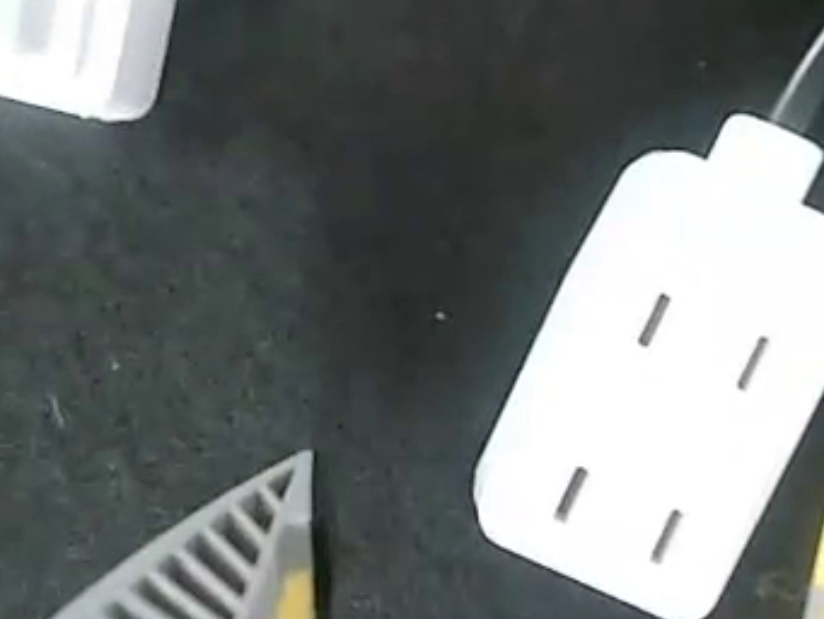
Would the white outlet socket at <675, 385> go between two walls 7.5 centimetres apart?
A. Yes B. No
A
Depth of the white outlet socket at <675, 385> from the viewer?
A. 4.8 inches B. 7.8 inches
A
